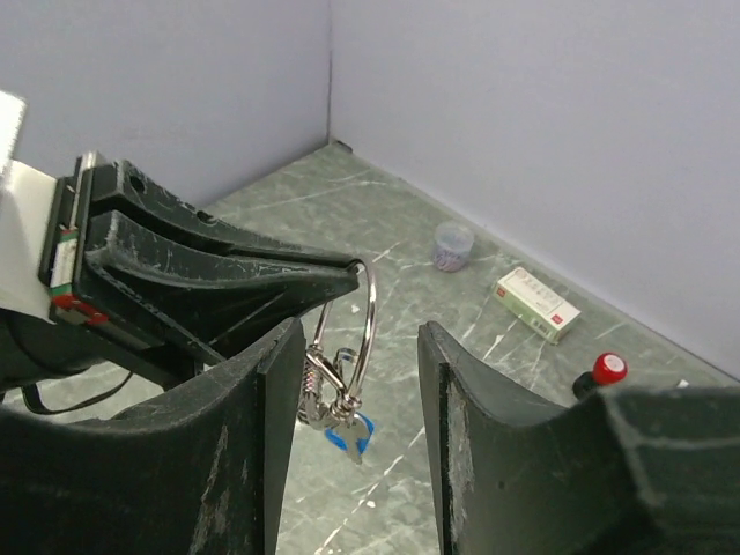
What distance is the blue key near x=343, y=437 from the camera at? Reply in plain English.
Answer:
The blue key near x=343, y=437 sits about 8.3 inches away.
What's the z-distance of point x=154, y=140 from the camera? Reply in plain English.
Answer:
The camera is 25.8 inches from point x=154, y=140.
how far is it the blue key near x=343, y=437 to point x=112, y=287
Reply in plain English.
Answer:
Straight line: 4.6 inches.
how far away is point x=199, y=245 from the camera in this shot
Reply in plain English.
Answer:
7.8 inches.
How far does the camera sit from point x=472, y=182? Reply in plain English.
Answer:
Estimated at 30.6 inches.
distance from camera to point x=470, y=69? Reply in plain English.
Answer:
Close to 26.3 inches.
